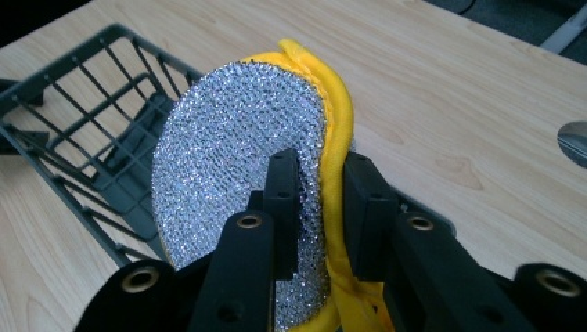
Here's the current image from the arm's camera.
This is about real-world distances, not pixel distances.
The spot at pixel (x=334, y=134) lies at a distance from the spot at pixel (x=413, y=109) of about 19.4 centimetres.
The spot at pixel (x=110, y=155) lies at a distance from the spot at pixel (x=31, y=262) of about 9.9 centimetres.
The spot at pixel (x=393, y=208) lies at a distance from the spot at pixel (x=427, y=50) of about 28.3 centimetres.
The distance from the camera to the spot at pixel (x=39, y=244) is 23.5 centimetres.
The spot at pixel (x=110, y=155) is at a depth of 23.7 centimetres.
In this image, the depth of the spot at pixel (x=393, y=208) is roughly 7.4 centimetres.
In terms of distance to the camera, between the spot at pixel (x=427, y=50) and the spot at pixel (x=334, y=134) the larger belongs to the spot at pixel (x=427, y=50).
From where the picture was taken, the spot at pixel (x=31, y=262) is about 22.8 centimetres away.
